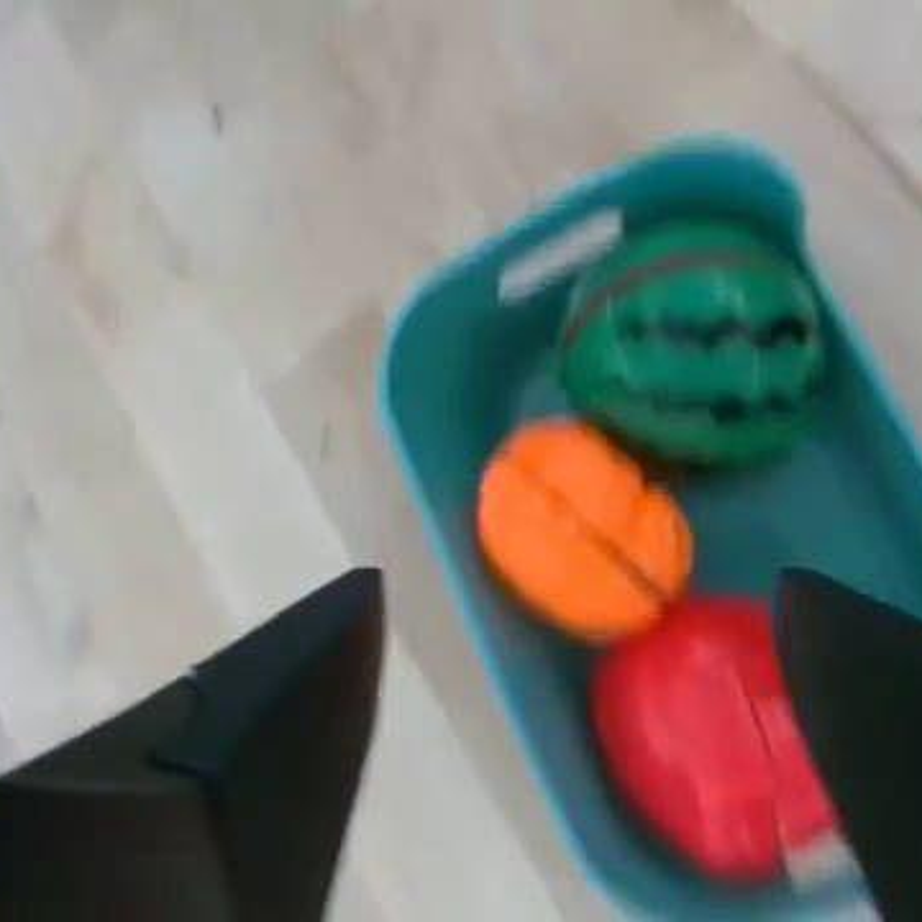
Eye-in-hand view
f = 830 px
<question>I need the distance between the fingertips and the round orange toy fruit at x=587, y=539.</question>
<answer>69 mm</answer>
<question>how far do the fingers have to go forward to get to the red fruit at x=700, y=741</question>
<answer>44 mm</answer>
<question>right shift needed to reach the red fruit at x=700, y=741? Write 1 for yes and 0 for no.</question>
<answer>1</answer>
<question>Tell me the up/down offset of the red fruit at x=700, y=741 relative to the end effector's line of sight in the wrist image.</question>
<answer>down: 55 mm</answer>
